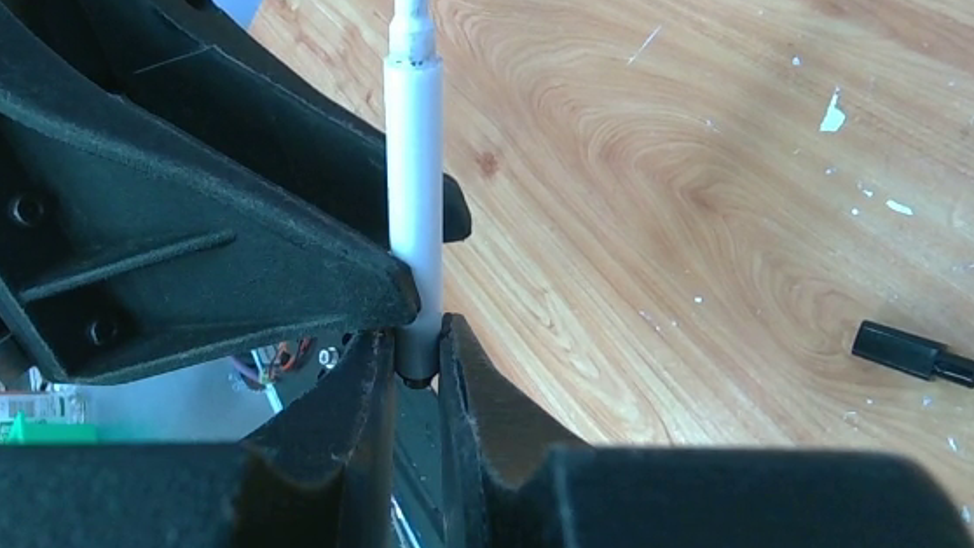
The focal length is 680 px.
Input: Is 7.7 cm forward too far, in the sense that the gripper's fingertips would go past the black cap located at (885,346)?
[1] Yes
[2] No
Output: 1
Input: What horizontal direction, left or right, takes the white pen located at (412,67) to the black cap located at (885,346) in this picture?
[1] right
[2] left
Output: 1
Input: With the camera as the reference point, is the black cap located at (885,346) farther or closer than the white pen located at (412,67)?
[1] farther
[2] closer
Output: 1
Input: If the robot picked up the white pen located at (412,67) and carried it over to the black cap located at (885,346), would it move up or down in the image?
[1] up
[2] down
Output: 2
